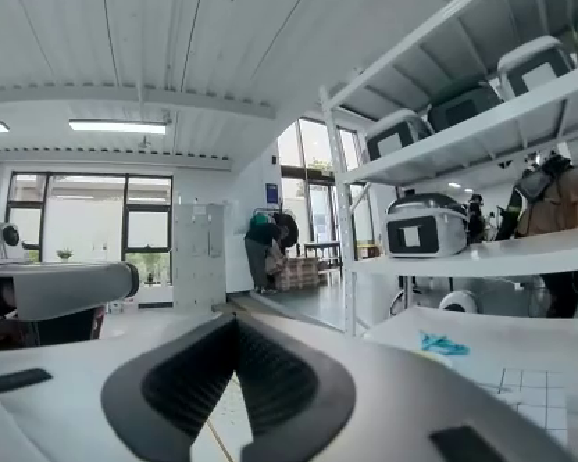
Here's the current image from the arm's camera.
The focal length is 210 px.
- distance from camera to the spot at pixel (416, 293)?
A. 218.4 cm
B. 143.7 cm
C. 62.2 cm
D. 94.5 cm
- B.
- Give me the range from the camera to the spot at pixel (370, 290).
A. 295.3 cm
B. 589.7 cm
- A.
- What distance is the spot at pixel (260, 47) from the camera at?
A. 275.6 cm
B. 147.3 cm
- B.
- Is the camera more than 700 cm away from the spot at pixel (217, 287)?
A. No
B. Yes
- A.
